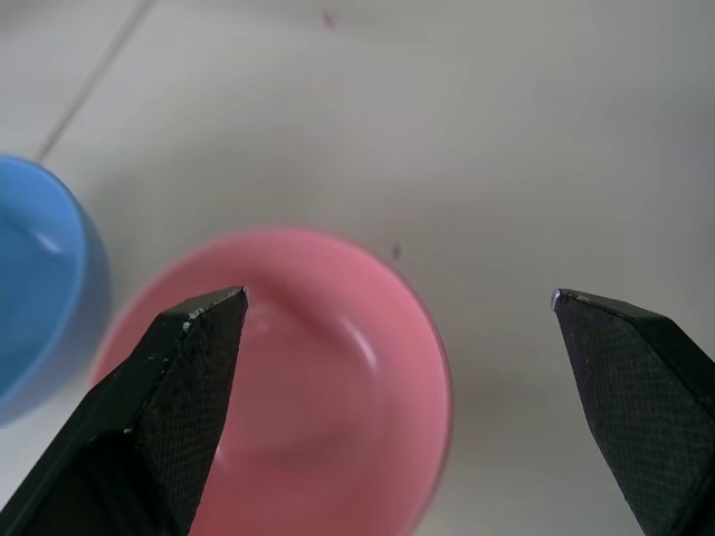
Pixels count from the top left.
How far is the point at (158, 353) from me, looking through this camera? Answer in cm.
6.7
Estimate how far from the lens the point at (326, 452) is. Answer in cm.
17.6
camera to the point at (584, 295) longer than camera to the point at (105, 99)? (yes/no)
No
